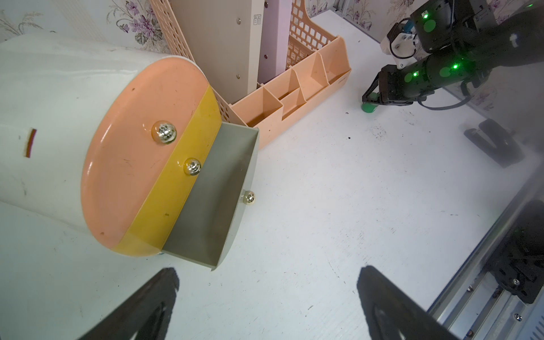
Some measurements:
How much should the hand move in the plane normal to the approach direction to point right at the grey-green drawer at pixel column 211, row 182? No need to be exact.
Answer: left 88 mm, down 66 mm
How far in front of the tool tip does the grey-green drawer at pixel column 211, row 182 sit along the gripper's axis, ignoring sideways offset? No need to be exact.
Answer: roughly 193 mm
